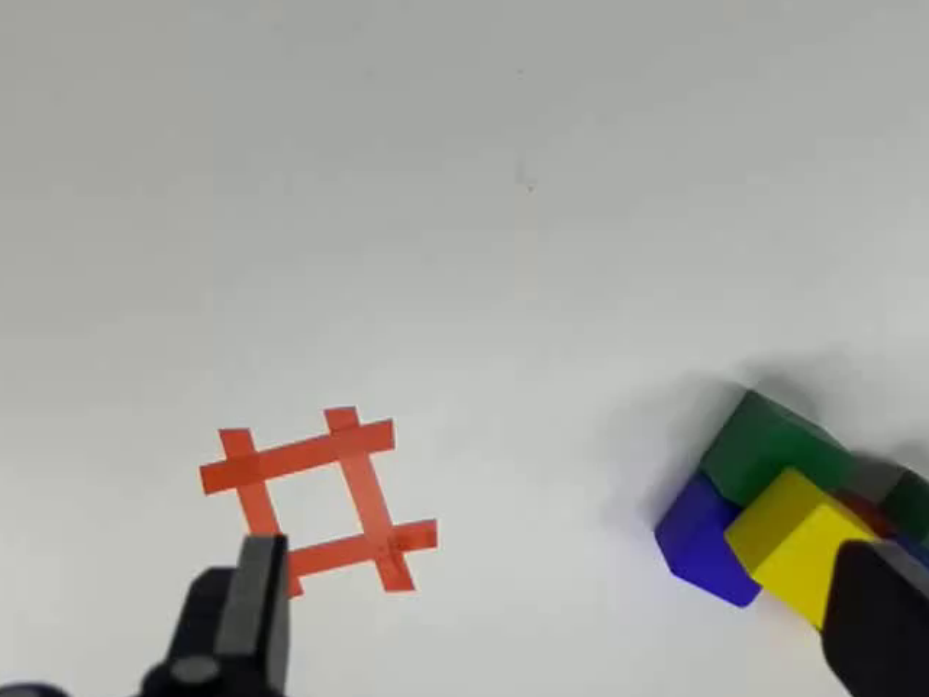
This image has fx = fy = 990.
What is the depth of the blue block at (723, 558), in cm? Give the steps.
Physical span: about 6.4 cm
Opposite edges: (671, 506), (757, 592)
Apparent span = sqrt((757 - 671)^2 + (592 - 506)^2) = 122 px
Depth = focal length * physical span / apparent span = 990 * 6.4 / 122 = 51.9 cm
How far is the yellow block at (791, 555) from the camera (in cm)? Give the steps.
Physical span: about 5.3 cm
Opposite edges: (765, 590), (833, 500)
Apparent span = sqrt((833 - 765)^2 + (590 - 500)^2) = 113 px
Depth = focal length * physical span / apparent span = 990 * 5.3 / 113 = 46.4 cm
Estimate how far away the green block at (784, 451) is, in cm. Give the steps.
Physical span: about 4.9 cm
Opposite edges: (752, 500), (806, 420)
Apparent span = sqrt((806 - 752)^2 + (500 - 420)^2) = 97 px
Depth = focal length * physical span / apparent span = 990 * 4.9 / 97 = 50.0 cm
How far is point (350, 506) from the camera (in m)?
0.589
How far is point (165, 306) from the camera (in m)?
0.556
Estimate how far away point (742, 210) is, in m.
0.515
